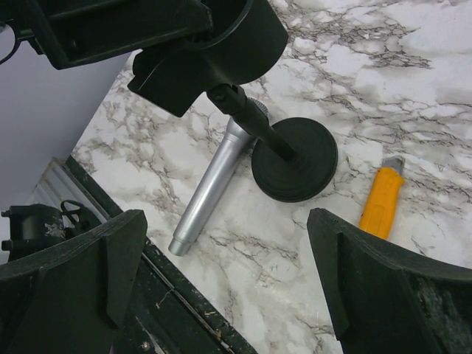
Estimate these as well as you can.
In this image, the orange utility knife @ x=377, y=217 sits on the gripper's right.
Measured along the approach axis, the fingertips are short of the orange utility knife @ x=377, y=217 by 0.074 meters.
